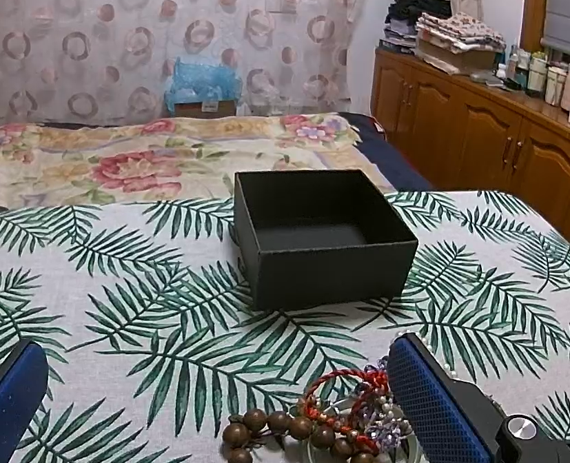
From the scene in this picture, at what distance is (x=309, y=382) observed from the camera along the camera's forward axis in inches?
10.70

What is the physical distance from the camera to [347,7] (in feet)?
6.79

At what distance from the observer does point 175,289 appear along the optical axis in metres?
0.33

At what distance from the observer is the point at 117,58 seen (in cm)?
189.8

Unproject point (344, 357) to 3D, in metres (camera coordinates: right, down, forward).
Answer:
(0.044, 0.089, 0.292)

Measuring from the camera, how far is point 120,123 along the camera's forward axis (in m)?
2.07

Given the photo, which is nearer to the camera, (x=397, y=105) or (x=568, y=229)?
(x=568, y=229)

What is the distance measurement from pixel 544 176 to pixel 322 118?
0.88 m

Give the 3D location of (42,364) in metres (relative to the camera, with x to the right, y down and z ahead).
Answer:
(-0.065, 0.037, 0.098)

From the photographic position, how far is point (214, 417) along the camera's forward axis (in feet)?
0.79

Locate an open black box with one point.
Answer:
[323,245]

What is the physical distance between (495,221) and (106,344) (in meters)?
0.45

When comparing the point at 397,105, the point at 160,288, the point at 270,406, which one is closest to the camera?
the point at 270,406

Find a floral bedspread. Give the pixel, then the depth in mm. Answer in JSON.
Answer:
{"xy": [165, 158], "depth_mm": 1245}

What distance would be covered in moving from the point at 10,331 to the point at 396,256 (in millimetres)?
303

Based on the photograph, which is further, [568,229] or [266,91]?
[266,91]

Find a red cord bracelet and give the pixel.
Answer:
(340, 390)

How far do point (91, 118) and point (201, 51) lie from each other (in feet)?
2.24

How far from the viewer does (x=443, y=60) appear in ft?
5.84

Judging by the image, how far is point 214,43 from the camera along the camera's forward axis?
2.03 metres

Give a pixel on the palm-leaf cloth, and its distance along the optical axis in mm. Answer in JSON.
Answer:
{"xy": [114, 302], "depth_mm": 310}
